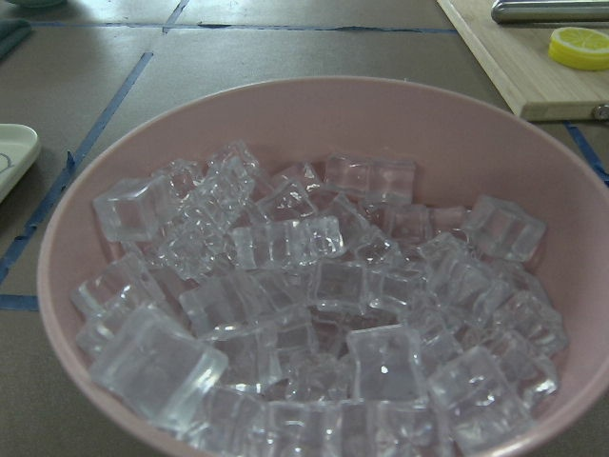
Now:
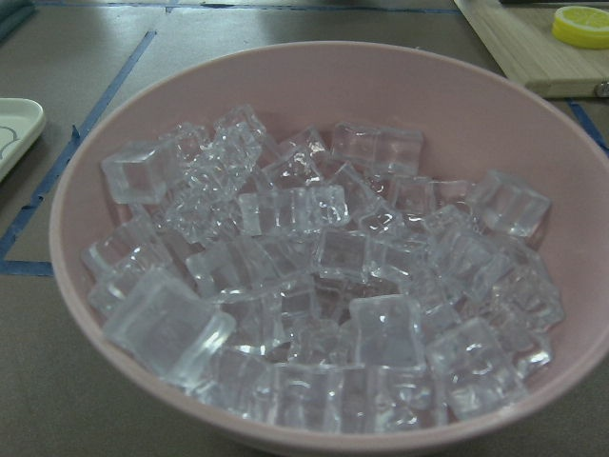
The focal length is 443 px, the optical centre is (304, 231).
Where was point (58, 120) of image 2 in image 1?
[53, 145]
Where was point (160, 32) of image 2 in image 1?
[156, 54]
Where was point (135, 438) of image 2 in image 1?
out of view
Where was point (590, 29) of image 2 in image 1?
[587, 50]
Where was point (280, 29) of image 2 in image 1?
[277, 50]
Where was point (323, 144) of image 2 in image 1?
[316, 175]
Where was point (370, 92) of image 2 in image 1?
[366, 125]
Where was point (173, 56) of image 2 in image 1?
[170, 78]
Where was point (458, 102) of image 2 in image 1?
[454, 136]
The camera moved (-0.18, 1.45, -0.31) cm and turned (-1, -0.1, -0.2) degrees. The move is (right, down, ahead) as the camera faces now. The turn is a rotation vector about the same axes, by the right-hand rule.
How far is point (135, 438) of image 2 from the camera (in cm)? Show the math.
Match in image 1: out of view, so can't triangulate
Depth by eye ~ 19.2 cm
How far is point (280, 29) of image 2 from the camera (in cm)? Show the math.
Match in image 1: (277, 50)
Lens distortion: small
Corrected for the turn = (277, 50) rotated by (1, 0.1, 0.2) degrees = (278, 41)
Parallax in y = 41 - 29 = 12 px
Pixels from centre = 41 - 231 = -190 px
Depth = (focal length * move down - pixels from centre * move ahead) / parallax = (443 * 1.45 - (-190) * (-0.31)) / 12 = (642.35 - 58.9) / 12 = 583.45 / 12 = 48.6 cm
